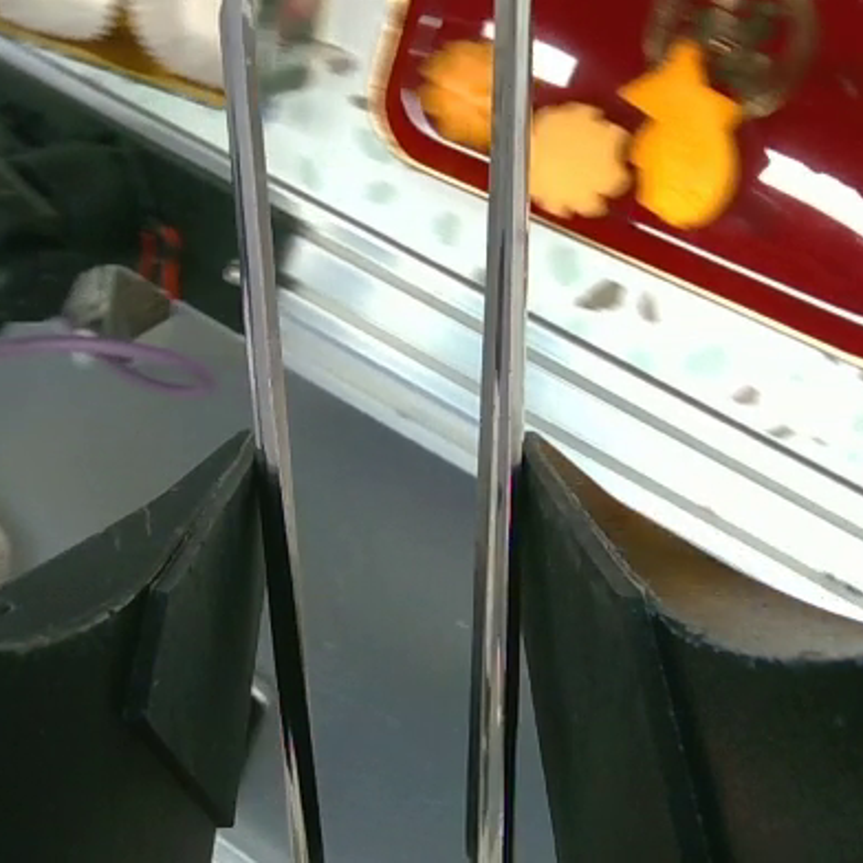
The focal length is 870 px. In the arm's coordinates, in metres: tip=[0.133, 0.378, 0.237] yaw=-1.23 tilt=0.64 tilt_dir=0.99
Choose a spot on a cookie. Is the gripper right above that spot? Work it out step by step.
Cookie: pixel (580, 170)
Spot straight below the gripper: (627, 201)
Error right in the image: about -0.018 m
Error up in the image: about 0.011 m
Image right, in the arm's axes = (cos(yaw), sin(yaw)) = (cos(-1.23), sin(-1.23)) = (0.334, -0.942)
Image up, in the arm's axes = (-sin(yaw), cos(yaw)) = (0.942, 0.334)
Move = error right * image right + error up * image up = -0.018 * (0.334, -0.942) + 0.011 * (0.942, 0.334) = (0.004, 0.021) m
Goal = tip + move = (0.133, 0.378) + (0.004, 0.021) = (0.137, 0.399) m
Length of the move = sqrt(0.004^2 + 0.021^2) = 0.021 m
Lined up (within 0.02 m)? 0.021 >= 0.02, so no
